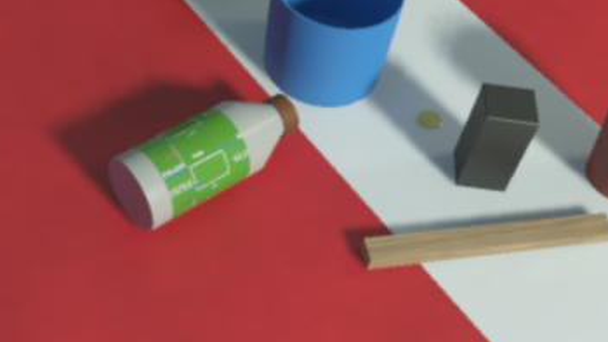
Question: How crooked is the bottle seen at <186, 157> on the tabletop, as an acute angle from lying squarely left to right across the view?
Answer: 40 degrees

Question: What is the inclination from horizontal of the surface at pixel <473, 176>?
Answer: 90 degrees

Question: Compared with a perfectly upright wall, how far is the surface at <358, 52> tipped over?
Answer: 1 degree

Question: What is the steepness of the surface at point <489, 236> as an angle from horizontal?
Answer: 1 degree

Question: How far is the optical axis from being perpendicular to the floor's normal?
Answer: 52 degrees

